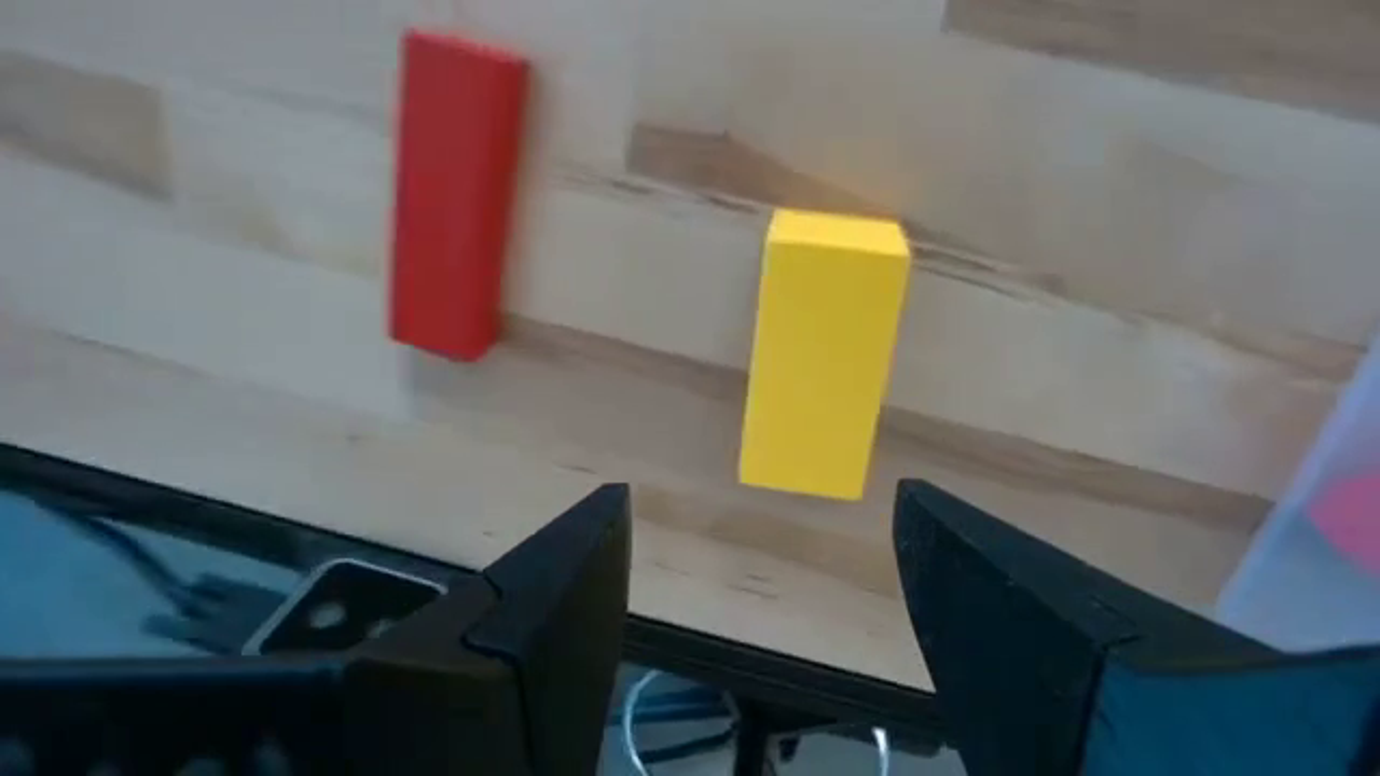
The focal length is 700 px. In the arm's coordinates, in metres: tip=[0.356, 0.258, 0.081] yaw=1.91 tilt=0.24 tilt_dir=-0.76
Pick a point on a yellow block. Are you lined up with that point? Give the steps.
Yellow block: at (835, 257)
Spot straight below the gripper: (801, 371)
Gap right in the picture ≈ 0.006 m
Gap up in the picture ≈ 0.026 m
Picture right, in the arm's axes = (cos(yaw), sin(yaw)) = (cos(1.91), sin(1.91)) = (-0.333, 0.943)
Picture up, in the arm's axes = (-sin(yaw), cos(yaw)) = (-0.943, -0.333)
Move = gap right × picture right + gap up × picture up = 0.006 × (-0.333, 0.943) + 0.026 × (-0.943, -0.333) = (-0.027, -0.003) m
New position = tip + move = (0.356, 0.258) + (-0.027, -0.003) = (0.329, 0.255) m
Length of the move = √((-0.027)² + (-0.003)²) = 0.027 m
Lined up (within 0.02 m)? 0.027 ≥ 0.02, so no
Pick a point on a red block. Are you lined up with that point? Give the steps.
Red block: at (462, 76)
Spot straight below the gripper: (801, 371)
Gap right in the picture ≈ -0.079 m
Gap up in the picture ≈ 0.059 m
Picture right, in the arm's axes = (cos(yaw), sin(yaw)) = (cos(1.91), sin(1.91)) = (-0.333, 0.943)
Picture up, in the arm's axes = (-sin(yaw), cos(yaw)) = (-0.943, -0.333)
Move = gap right × picture right + gap up × picture up = -0.079 × (-0.333, 0.943) + 0.059 × (-0.943, -0.333) = (-0.029, -0.094) m
New position = tip + move = (0.356, 0.258) + (-0.029, -0.094) = (0.327, 0.164) m
Length of the move = √((-0.029)² + (-0.094)²) = 0.098 m
Lined up (within 0.02 m)? 0.098 ≥ 0.02, so no
